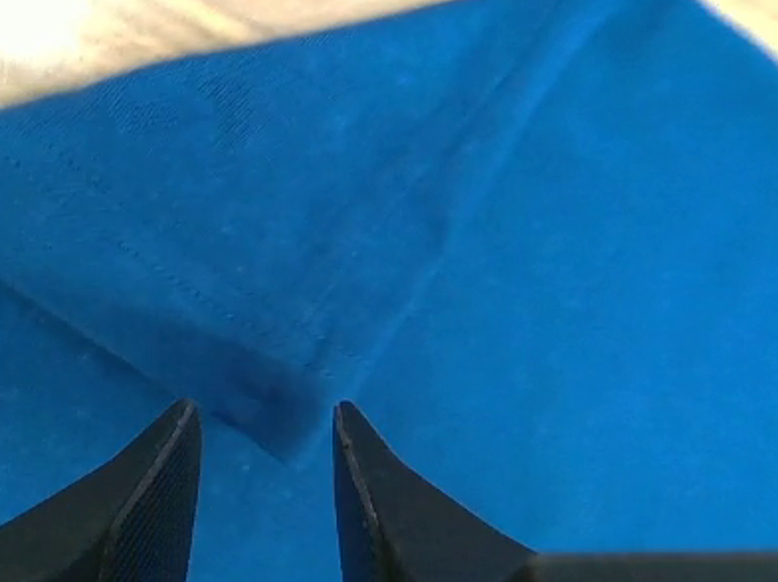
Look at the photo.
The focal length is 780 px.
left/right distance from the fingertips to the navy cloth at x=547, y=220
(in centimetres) Right: 6.5 cm.
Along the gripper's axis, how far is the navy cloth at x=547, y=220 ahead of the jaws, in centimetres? 5.1 cm.
